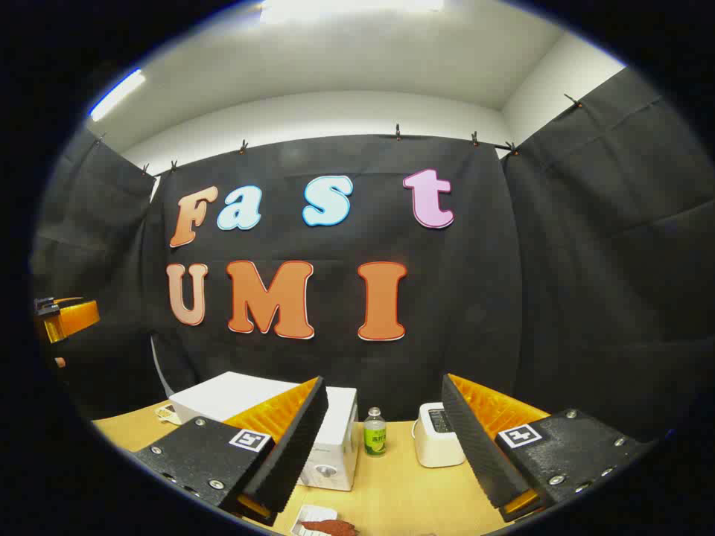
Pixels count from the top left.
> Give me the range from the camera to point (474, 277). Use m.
0.743 metres
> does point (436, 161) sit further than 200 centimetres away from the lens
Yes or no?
no
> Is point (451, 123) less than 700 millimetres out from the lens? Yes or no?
no
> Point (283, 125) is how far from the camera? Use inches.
40.7 inches
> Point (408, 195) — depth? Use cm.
81.1 centimetres
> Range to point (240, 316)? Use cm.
77.7 centimetres
